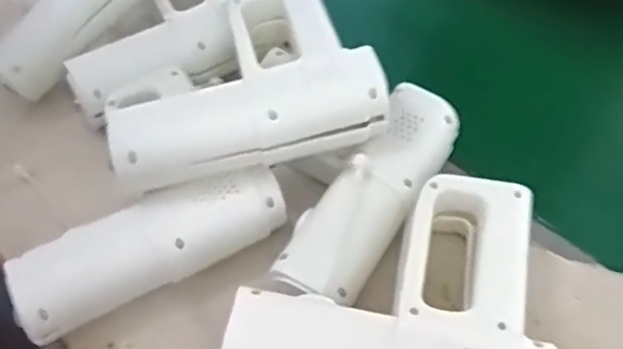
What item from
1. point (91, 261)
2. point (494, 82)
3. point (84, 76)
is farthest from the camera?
point (494, 82)

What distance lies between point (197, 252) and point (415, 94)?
22.8 centimetres

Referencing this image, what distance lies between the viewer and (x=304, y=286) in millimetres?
474

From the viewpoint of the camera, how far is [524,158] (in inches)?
38.47

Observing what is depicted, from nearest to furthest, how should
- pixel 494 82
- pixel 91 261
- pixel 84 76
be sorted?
pixel 91 261 → pixel 84 76 → pixel 494 82

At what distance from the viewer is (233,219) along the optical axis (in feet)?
1.661

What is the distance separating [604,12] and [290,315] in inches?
26.88

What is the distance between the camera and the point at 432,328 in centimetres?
43.4

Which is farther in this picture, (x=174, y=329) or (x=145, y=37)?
(x=145, y=37)

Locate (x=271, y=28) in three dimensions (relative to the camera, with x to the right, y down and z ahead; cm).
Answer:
(-3.8, -13.8, 62.1)

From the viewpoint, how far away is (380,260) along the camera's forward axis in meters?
0.519

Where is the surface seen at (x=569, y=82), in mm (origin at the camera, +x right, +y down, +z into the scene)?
(358, -128, 934)

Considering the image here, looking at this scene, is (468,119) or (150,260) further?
(468,119)

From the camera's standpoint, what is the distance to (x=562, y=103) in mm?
945

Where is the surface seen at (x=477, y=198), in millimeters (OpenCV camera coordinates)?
(124, 18, 503)

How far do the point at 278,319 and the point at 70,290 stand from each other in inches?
6.06

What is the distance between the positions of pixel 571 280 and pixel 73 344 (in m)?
0.384

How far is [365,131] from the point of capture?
510 mm

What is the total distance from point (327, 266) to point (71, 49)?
33.3 centimetres

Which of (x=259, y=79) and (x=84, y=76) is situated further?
(x=84, y=76)

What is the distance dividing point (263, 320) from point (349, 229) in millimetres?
104

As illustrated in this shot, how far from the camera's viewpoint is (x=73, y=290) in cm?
46.4

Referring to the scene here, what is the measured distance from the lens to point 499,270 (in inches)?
18.80
